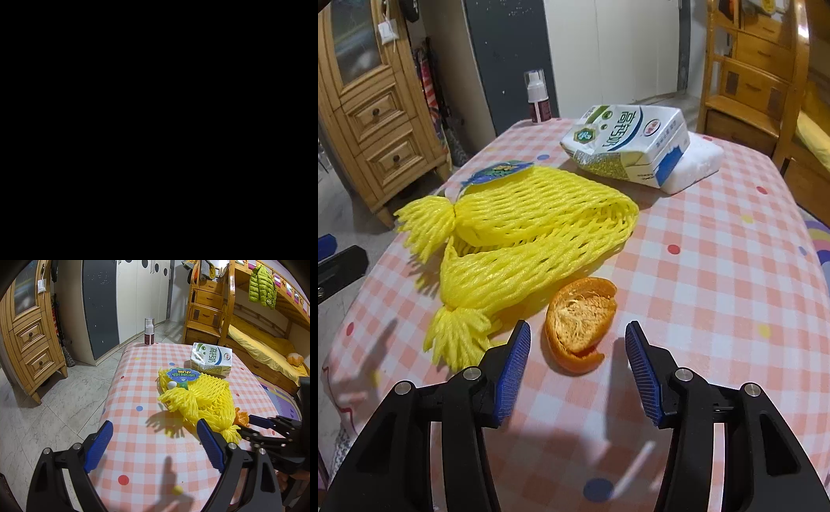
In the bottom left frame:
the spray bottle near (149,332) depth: 356 millimeters
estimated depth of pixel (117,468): 131 millimeters
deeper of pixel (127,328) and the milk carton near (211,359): Pixel (127,328)
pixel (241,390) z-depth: 251 millimeters
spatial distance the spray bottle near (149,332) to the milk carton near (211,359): 215 millimeters
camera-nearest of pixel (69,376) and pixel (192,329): Pixel (69,376)
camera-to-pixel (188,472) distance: 130 millimeters
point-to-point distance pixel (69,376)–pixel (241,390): 1224 millimeters
